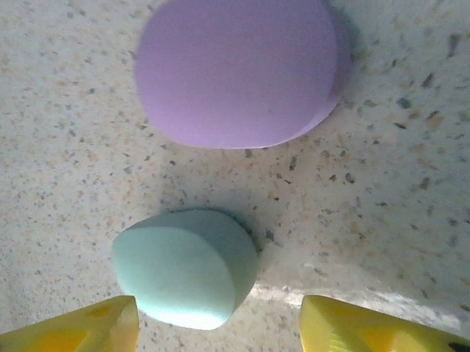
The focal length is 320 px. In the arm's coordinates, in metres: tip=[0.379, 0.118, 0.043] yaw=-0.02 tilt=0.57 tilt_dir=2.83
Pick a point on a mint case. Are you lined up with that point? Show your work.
Mint case: pixel (184, 269)
Where the gripper would land: (236, 294)
Gap right in the image ≈ -0.018 m
Gap up in the image ≈ 0.005 m
Image right, in the arm's axes = (cos(yaw), sin(yaw)) = (cos(-0.02), sin(-0.02)) = (1.000, -0.020)
Image up, in the arm's axes = (-sin(yaw), cos(yaw)) = (0.020, 1.000)
Move = gap right × image right + gap up × image up = -0.018 × (1.000, -0.020) + 0.005 × (0.020, 1.000) = (-0.018, 0.005) m
Target = tip + move = (0.379, 0.118) + (-0.018, 0.005) = (0.361, 0.123) m
Length of the move = √((-0.018)² + 0.005²) = 0.019 m
Lined up (within 0.02 m)? 0.019 < 0.02, so yes
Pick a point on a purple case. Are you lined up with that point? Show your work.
Purple case: pixel (237, 68)
Where the gripper would land: (236, 294)
Gap right in the image ≈ 0.003 m
Gap up in the image ≈ 0.067 m
Image right, in the arm's axes = (cos(yaw), sin(yaw)) = (cos(-0.02), sin(-0.02)) = (1.000, -0.020)
Image up, in the arm's axes = (-sin(yaw), cos(yaw)) = (0.020, 1.000)
Move = gap right × image right + gap up × image up = 0.003 × (1.000, -0.020) + 0.067 × (0.020, 1.000) = (0.004, 0.067) m
Target = tip + move = (0.379, 0.118) + (0.004, 0.067) = (0.383, 0.185) m
Length of the move = √(0.004² + 0.067²) = 0.067 m
Lined up (within 0.02 m)? 0.067 ≥ 0.02, so no
